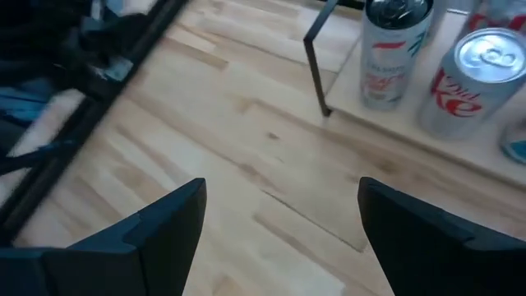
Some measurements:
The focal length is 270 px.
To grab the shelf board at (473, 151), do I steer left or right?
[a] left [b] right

[b] right

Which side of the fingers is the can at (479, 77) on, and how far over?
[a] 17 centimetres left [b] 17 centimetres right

[b] 17 centimetres right

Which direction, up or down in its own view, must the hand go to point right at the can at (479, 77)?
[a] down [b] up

[b] up

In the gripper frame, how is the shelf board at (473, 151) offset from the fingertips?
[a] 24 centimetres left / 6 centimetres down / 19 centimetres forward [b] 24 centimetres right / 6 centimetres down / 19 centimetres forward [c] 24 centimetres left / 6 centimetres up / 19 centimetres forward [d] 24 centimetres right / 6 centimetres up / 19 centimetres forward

[b] 24 centimetres right / 6 centimetres down / 19 centimetres forward

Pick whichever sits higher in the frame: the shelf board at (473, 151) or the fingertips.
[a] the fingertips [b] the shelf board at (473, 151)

[b] the shelf board at (473, 151)

